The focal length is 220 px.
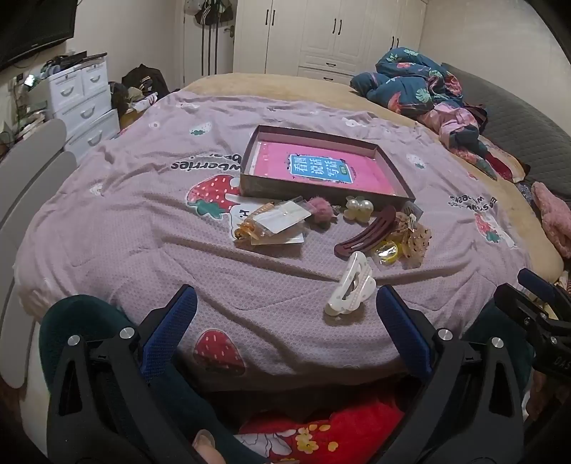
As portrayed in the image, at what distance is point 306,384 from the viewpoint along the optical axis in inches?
8.28

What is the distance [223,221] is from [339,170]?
0.262m

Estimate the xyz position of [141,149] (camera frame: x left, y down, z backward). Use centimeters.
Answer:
(32.4, -17.7, -39.8)

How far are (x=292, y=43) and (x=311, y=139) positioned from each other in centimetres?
242.9

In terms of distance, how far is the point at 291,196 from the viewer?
33.7 centimetres

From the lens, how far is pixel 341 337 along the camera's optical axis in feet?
0.673

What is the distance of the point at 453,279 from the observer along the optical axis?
10.26 inches

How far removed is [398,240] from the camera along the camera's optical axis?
286mm

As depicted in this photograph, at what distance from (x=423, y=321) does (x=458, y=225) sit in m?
0.412

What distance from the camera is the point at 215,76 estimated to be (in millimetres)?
1226

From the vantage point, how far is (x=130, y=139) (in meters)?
0.421

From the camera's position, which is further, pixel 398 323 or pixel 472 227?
pixel 472 227

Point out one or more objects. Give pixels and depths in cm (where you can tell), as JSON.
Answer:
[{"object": "lilac strawberry-print quilt", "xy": [142, 228], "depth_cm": 26.3}, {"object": "crumpled floral duvet", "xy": [410, 82], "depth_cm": 96.7}, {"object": "pink book", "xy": [314, 167], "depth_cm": 42.4}, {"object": "shallow dark box tray", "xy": [314, 192], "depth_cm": 33.1}, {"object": "wall television", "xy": [32, 28]}, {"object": "tan blanket", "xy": [249, 83], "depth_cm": 106.6}]

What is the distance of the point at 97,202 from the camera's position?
280mm

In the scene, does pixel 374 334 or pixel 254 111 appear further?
pixel 254 111

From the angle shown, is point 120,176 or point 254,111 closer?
point 120,176

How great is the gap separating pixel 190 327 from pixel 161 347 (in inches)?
5.64

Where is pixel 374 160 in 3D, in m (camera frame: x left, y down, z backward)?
(-0.225, -0.169, -0.503)
